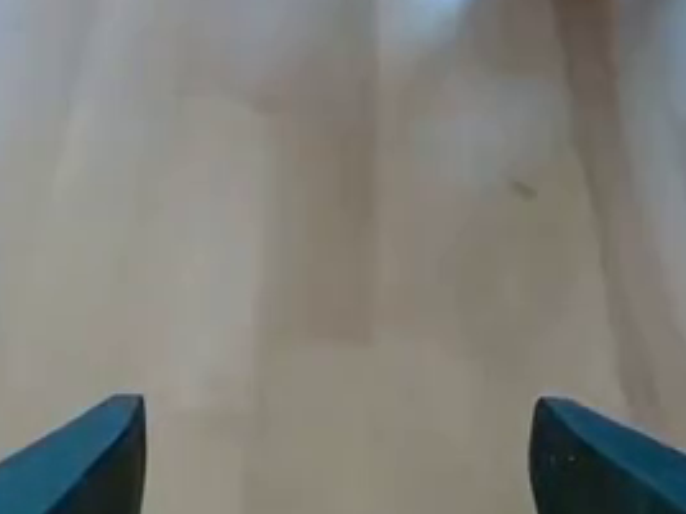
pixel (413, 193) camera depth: 14.8 inches
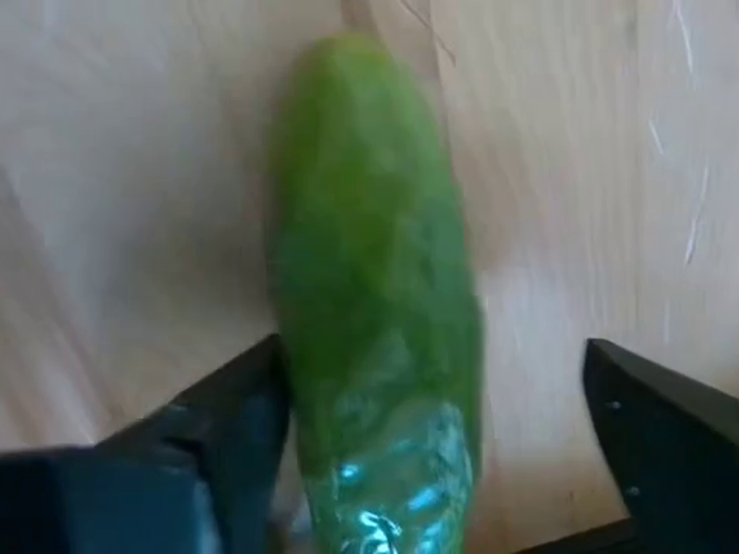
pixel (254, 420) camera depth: 2.9 inches
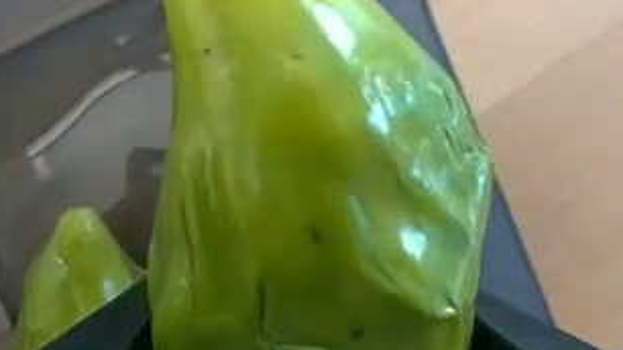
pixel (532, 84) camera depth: 7.3 inches
